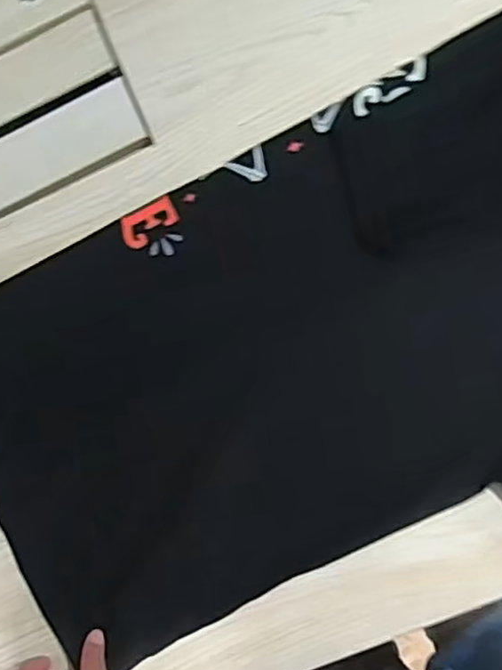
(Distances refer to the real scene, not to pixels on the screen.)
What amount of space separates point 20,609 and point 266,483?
0.279 m

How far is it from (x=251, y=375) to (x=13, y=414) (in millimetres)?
240

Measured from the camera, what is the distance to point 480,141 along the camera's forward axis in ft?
2.017

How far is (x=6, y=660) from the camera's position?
2.021ft

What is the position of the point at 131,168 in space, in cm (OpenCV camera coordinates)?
(-11.6, -15.7, 64.3)

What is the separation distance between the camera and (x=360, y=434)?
0.670 metres

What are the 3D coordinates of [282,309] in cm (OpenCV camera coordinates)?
(3.1, -2.4, 66.5)

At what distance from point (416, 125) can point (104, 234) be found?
0.303 meters

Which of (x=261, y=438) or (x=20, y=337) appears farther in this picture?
(x=261, y=438)

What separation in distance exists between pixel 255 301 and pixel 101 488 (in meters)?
0.247

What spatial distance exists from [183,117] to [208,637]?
50.8 centimetres

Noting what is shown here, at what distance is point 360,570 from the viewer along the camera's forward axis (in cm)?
59.8

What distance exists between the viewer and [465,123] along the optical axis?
0.616 metres

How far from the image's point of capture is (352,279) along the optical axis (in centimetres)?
64.4

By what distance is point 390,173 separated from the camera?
61.9 cm

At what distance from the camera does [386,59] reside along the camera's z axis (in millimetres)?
629

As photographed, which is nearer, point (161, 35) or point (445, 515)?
point (445, 515)

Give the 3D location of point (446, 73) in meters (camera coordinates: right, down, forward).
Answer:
(0.175, -0.232, 0.622)

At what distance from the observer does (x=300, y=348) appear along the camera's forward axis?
0.672m

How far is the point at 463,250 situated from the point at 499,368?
115mm
